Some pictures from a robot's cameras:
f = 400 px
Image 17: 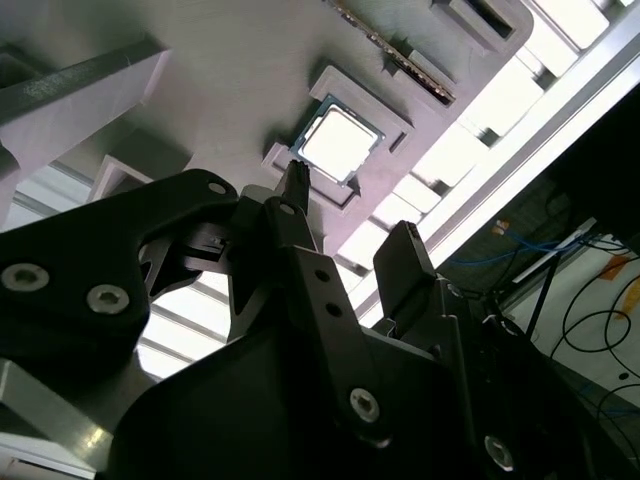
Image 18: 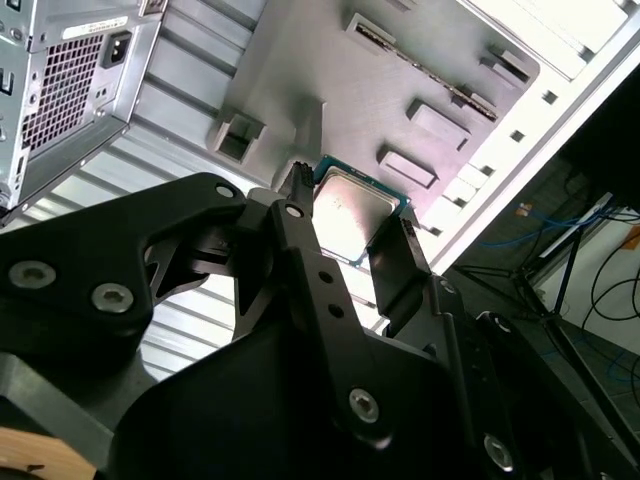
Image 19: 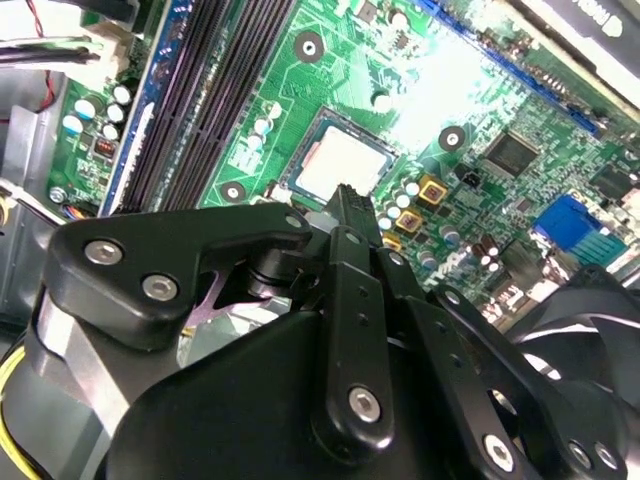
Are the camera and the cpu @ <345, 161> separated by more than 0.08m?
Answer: Yes.
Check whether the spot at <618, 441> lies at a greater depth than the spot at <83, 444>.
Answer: No.
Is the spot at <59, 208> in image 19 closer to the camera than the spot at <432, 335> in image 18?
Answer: No.
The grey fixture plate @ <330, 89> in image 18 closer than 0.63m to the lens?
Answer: Yes.
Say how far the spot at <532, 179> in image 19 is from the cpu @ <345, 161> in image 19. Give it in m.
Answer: 0.093
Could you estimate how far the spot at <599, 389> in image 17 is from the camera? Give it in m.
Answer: 1.505
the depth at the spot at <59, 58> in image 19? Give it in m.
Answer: 0.128
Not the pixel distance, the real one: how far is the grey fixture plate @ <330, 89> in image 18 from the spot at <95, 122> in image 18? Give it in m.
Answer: 0.192
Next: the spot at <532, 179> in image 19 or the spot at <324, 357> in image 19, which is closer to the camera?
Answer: spot at <324, 357> in image 19
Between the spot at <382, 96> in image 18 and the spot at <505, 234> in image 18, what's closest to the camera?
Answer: spot at <382, 96> in image 18
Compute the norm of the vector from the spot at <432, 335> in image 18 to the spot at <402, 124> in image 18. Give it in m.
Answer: 0.280
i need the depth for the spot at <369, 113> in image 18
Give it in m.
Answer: 0.343
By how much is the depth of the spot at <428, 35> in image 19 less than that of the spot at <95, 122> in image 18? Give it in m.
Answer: 0.157
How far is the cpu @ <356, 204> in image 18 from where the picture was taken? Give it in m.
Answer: 0.147
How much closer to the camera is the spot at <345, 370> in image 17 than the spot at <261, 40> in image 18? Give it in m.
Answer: 0.244
